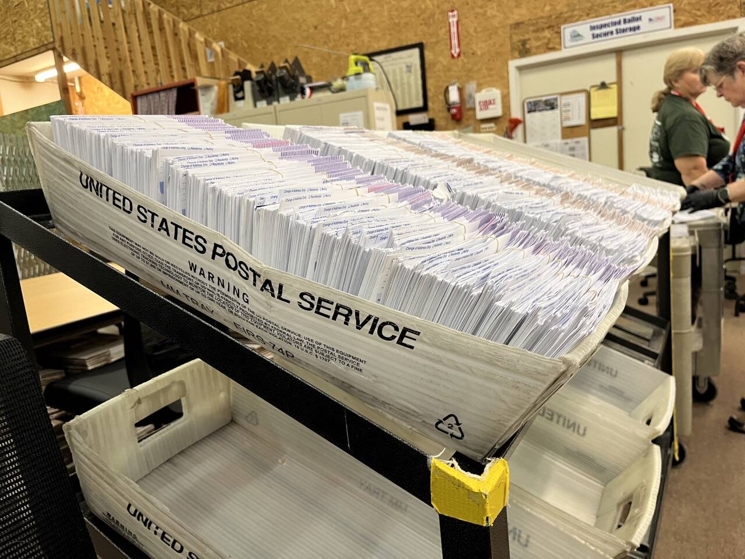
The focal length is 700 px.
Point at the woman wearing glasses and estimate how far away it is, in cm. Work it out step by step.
Location: (683, 123)
Opposite edges: (681, 48), (684, 186)
Size in the image = sqrt((684 - 681)^2 + (186 - 48)^2) = 138 px
Actual size: about 74.2 cm
Depth = focal length * actual size / size in the image = 700 * 74.2 / 138 = 376.4 cm
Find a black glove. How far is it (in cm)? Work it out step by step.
Location: (706, 199)
Opposite edges: (680, 205), (728, 194)
Size in the image = sqrt((728 - 680)^2 + (205 - 194)^2) = 49 px
Actual size: about 21.1 cm
Depth = focal length * actual size / size in the image = 700 * 21.1 / 49 = 301.4 cm
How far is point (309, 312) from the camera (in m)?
1.425
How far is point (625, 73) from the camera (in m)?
5.535
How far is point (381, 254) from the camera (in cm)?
140.8
